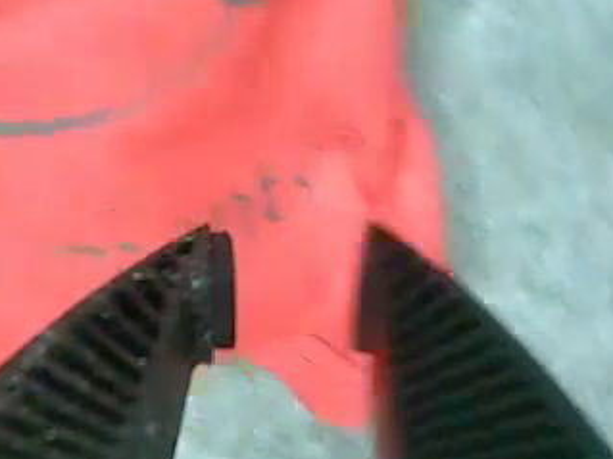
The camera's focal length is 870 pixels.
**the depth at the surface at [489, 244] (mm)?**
231 millimetres.

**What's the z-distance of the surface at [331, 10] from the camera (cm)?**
19.0 centimetres.

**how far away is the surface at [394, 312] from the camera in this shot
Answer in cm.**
11.4 centimetres.

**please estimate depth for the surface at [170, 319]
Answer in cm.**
11.3 centimetres.

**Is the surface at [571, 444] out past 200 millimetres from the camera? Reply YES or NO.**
NO.

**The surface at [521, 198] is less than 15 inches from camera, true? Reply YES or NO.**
YES.

